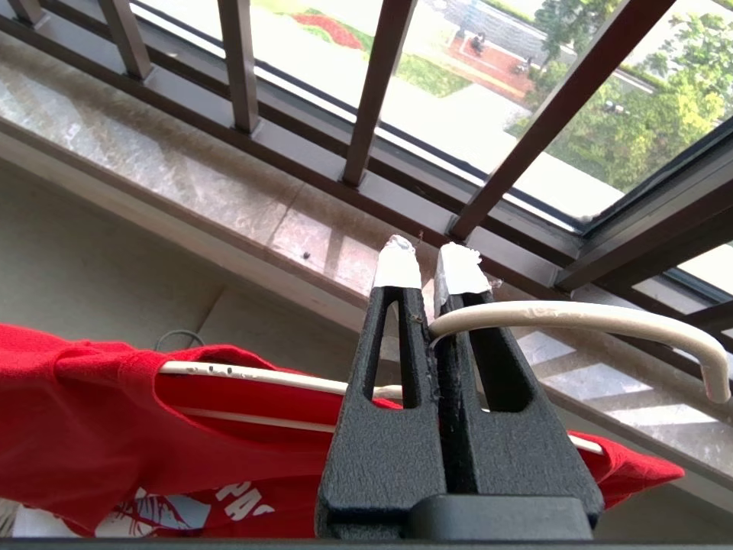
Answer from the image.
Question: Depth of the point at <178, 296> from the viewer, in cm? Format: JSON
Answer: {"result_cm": 73.3}

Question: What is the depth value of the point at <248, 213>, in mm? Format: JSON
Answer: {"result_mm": 605}

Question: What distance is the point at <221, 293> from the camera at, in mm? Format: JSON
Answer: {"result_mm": 743}

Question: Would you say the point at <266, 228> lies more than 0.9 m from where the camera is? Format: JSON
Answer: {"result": false}

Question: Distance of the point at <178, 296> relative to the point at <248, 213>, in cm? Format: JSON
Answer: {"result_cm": 21.3}

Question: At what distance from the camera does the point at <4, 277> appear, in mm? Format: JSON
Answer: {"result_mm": 709}

